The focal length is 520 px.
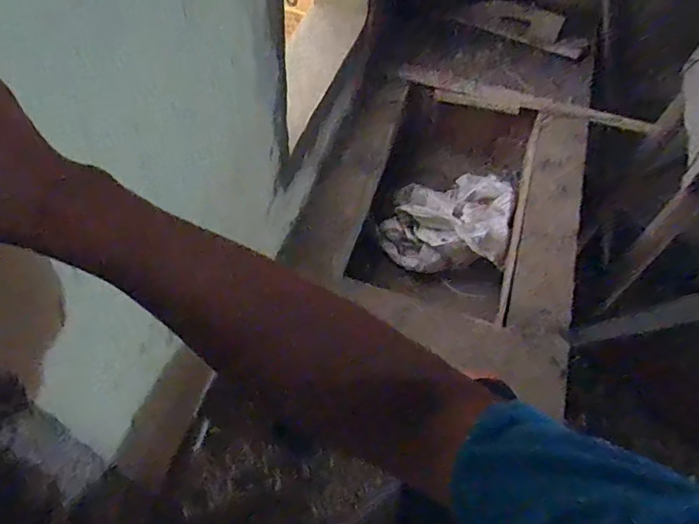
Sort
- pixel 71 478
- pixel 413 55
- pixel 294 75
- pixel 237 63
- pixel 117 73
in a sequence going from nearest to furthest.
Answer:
pixel 117 73, pixel 71 478, pixel 237 63, pixel 294 75, pixel 413 55

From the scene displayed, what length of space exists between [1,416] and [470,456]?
0.368 m

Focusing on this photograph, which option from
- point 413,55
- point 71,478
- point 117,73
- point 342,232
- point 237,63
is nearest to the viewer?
point 117,73

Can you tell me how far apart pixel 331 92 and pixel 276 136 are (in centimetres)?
25.5

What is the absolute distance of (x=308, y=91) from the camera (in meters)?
1.009

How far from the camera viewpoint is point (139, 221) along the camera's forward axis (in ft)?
0.927

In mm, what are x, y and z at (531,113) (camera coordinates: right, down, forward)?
(426, -346, 1251)

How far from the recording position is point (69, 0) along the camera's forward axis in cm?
37.8

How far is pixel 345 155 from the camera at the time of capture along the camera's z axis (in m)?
1.183

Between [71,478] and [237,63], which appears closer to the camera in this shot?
[71,478]

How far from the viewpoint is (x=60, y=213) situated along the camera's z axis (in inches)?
10.41

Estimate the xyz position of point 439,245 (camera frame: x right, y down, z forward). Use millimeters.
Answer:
(205, -36, 1192)

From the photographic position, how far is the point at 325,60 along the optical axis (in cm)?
105.3

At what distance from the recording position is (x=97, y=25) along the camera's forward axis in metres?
0.411

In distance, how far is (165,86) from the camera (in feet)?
1.723

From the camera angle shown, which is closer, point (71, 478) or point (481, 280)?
point (71, 478)

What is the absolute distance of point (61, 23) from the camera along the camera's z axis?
1.232 ft

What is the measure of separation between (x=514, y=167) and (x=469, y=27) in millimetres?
351

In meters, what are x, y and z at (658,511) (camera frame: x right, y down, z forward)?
(0.126, 0.102, 0.210)

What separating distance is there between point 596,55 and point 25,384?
54.47 inches

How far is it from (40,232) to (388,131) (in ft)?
3.568

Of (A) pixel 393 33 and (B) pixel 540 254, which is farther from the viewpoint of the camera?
(A) pixel 393 33
